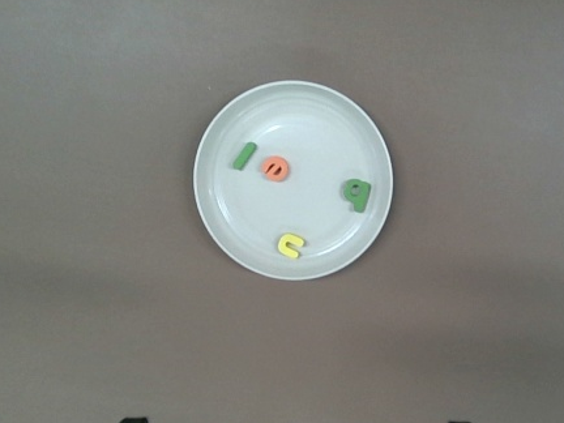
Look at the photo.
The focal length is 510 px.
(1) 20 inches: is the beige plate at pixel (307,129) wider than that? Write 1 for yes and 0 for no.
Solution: 0
